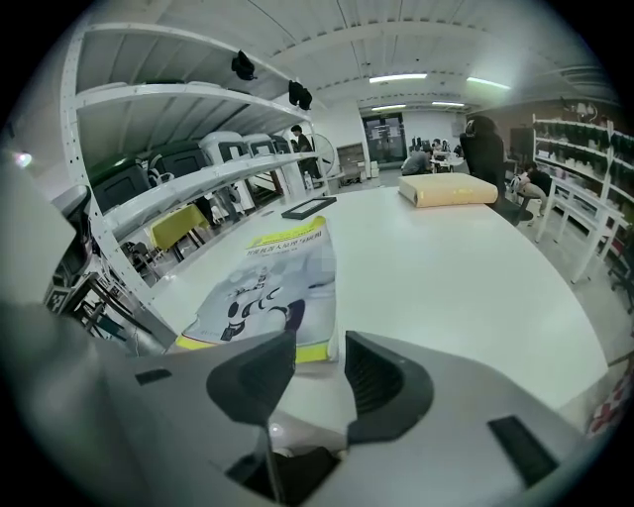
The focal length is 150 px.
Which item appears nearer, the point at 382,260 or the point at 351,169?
the point at 382,260

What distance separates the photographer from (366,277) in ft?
0.548

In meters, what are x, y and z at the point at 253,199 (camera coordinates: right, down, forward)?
(-1.708, -1.473, 3.513)

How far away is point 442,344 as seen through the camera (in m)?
0.085

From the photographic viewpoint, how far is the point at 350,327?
0.123m

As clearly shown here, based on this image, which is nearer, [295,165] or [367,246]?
[367,246]

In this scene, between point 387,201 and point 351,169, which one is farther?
point 351,169

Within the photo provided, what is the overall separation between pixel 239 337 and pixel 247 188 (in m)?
4.044

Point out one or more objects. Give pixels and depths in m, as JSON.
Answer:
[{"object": "book", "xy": [264, 286], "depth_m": 0.184}]

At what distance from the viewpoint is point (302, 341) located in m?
0.111

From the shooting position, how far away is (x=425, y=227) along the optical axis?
21.7 centimetres

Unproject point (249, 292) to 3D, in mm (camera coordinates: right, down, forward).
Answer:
(-92, 47, 182)

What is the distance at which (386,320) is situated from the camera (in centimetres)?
11.8

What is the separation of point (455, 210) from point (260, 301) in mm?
383

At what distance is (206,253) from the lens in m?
0.416

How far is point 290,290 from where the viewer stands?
0.167 m

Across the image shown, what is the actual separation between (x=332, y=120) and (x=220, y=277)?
18.389 feet

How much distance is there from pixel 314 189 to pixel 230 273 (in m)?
1.742
